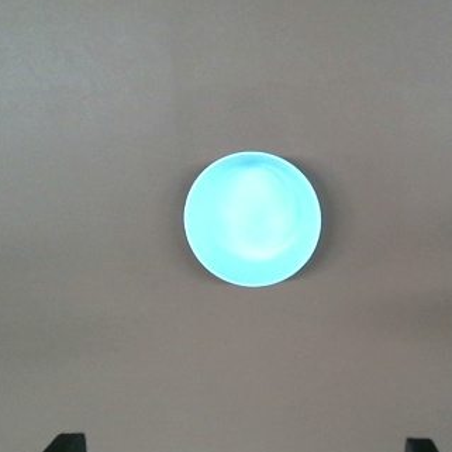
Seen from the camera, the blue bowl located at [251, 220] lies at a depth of 52 centimetres.
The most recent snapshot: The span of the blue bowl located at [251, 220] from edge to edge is 12 centimetres.
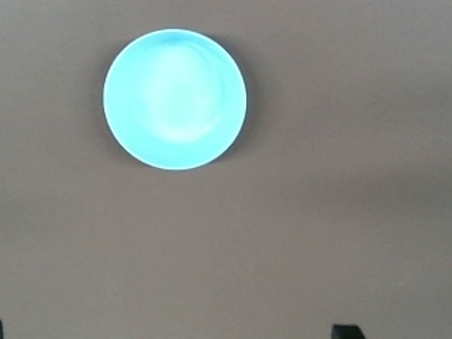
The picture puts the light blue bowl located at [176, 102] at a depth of 51 centimetres.
